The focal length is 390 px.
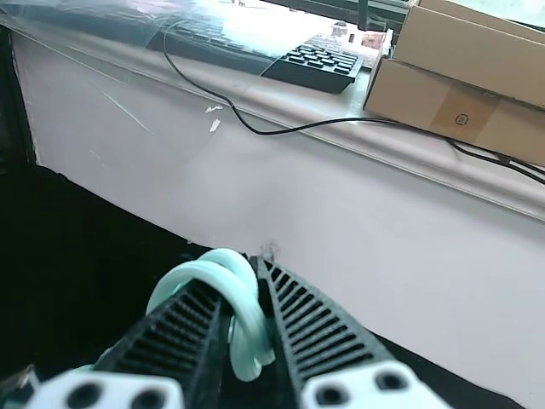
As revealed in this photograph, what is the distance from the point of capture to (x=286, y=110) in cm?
37.3

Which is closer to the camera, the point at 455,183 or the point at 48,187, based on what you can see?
the point at 455,183

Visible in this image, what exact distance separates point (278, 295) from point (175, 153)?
1.318 feet

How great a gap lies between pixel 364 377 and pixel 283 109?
0.323m

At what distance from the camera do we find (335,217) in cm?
43.6

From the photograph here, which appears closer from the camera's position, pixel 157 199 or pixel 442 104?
pixel 442 104

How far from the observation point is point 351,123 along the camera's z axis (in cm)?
35.6

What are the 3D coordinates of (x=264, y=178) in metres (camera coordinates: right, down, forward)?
(-0.007, -0.025, 0.447)

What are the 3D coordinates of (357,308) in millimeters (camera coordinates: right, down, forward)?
(109, 137, 489)

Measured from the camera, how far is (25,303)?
18.84 inches

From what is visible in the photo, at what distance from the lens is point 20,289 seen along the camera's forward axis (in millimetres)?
490

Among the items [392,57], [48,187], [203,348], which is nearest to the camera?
[203,348]

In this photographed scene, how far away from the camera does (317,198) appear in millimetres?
433

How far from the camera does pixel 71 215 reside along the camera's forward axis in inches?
22.93

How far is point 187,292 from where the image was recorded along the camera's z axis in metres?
0.108

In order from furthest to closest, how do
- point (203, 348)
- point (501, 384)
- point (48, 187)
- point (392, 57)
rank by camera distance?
point (48, 187), point (501, 384), point (392, 57), point (203, 348)

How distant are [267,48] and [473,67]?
195 mm

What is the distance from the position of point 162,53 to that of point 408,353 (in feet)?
1.510

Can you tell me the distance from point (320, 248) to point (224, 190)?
0.454ft

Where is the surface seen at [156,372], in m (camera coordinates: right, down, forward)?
(-0.024, 0.037, 0.083)

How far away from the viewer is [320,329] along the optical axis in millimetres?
93

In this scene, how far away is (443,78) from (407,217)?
144mm

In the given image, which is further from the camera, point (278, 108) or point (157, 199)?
point (157, 199)
